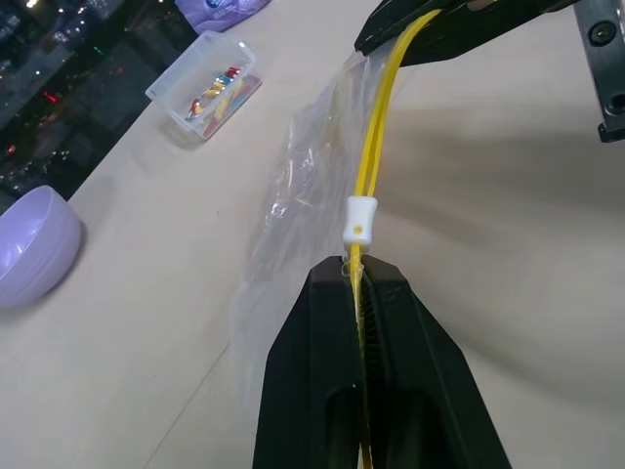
### Work out how far the white slider at 360,218 is from pixel 435,347. (Unit: mm) Reply in plain English.
Approximately 35 mm.

### What's the camera's distance to pixel 245,58 in mm? Reply in plain English.
Close to 395 mm.

### Pixel 462,275 from pixel 101,222, distance in mm? Reply in plain English.
~365 mm

### Compute the depth of the white slider at 360,218 in camera coordinates. (Unit: mm) Reply in plain English.
I'd say 89 mm.

### Check: pixel 125,139 nearer than 300 mm to camera?
No

